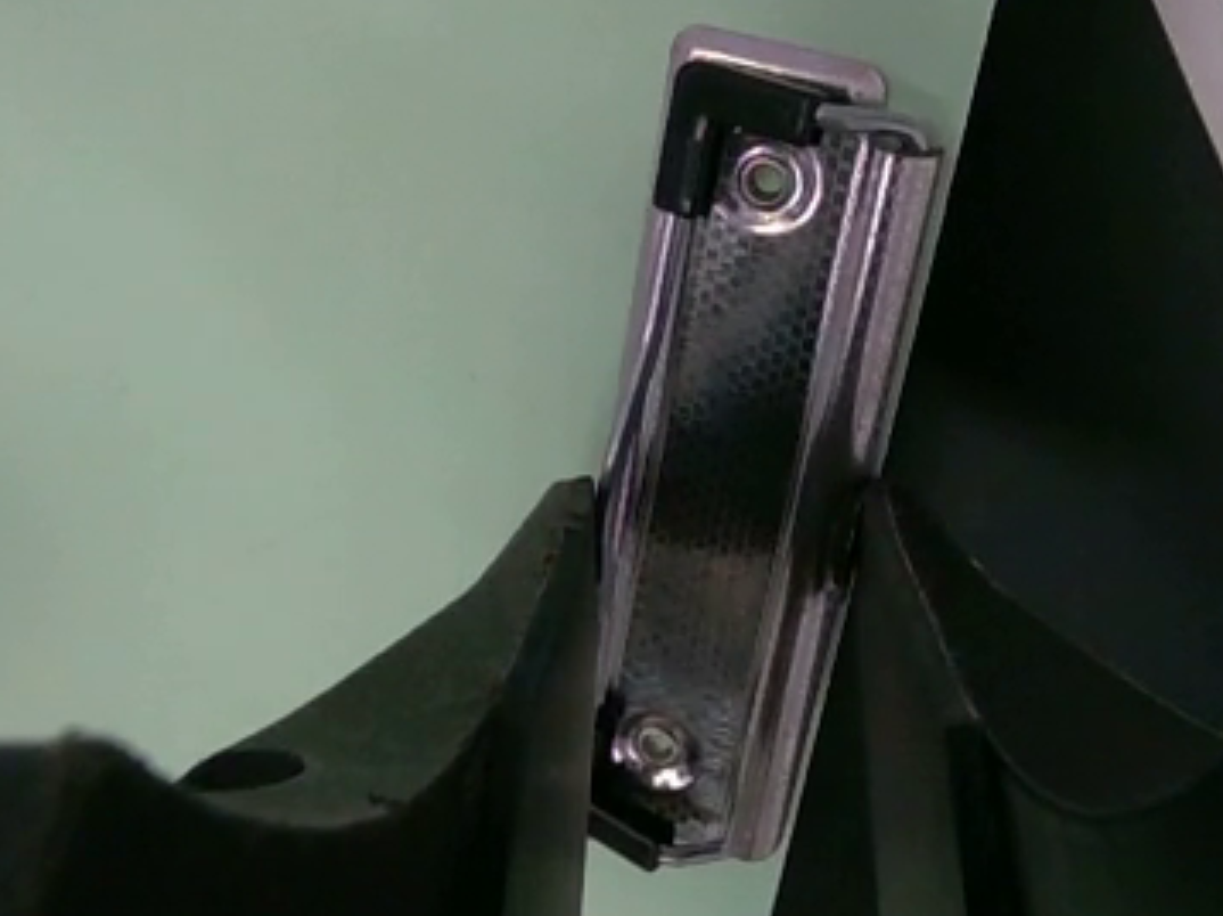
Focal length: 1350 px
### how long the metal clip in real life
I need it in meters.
~0.091 meters.

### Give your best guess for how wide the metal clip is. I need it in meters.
~0.027 meters.

